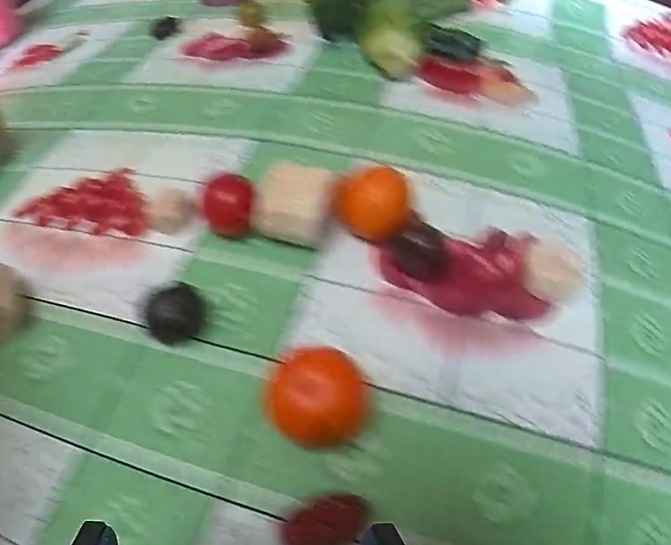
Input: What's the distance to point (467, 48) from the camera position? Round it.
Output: 39cm
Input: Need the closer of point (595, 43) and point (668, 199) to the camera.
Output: point (668, 199)
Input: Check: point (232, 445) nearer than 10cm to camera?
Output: no
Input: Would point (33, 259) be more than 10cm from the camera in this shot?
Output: yes
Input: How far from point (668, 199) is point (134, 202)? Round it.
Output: 32cm
